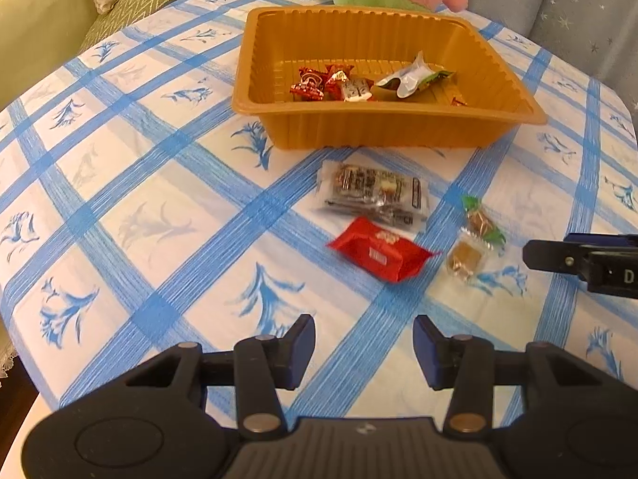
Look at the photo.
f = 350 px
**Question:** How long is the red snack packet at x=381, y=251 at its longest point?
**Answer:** approx. 5.9 cm

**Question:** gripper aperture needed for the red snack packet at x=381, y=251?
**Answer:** approx. 3.0 cm

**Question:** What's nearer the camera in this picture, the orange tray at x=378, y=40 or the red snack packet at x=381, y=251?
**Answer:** the red snack packet

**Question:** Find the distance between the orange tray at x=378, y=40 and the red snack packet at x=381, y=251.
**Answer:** approx. 29.9 cm

